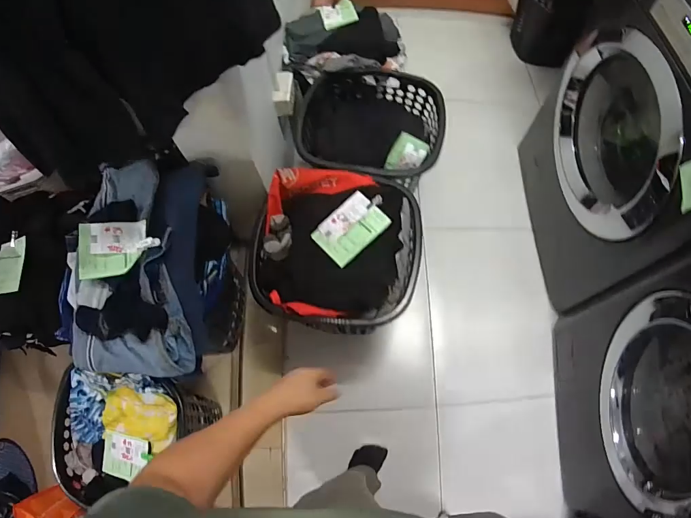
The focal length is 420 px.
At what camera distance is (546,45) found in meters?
1.615

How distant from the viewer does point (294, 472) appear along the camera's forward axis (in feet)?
3.711

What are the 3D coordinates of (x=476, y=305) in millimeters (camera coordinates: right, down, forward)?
(431, 150, 1329)

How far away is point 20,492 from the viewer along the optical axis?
1092 millimetres

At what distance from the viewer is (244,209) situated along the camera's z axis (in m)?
0.976

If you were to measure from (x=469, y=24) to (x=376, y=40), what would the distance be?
37.46 inches

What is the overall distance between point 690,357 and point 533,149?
0.879m

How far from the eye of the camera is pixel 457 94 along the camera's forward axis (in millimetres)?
1569

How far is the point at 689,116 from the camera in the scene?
0.582m

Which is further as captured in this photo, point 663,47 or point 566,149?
point 566,149

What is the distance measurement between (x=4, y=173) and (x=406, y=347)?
50.46 inches

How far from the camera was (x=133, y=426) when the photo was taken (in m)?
0.799

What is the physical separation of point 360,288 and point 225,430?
1.654 ft

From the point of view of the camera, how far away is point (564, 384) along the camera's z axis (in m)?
1.117

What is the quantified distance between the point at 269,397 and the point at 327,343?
2.555 ft

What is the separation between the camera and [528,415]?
121.3cm

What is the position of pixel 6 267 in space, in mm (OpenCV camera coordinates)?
(-851, -12, 795)

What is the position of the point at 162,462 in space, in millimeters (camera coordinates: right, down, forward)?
(-180, 189, 340)

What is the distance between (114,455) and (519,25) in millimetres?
2231
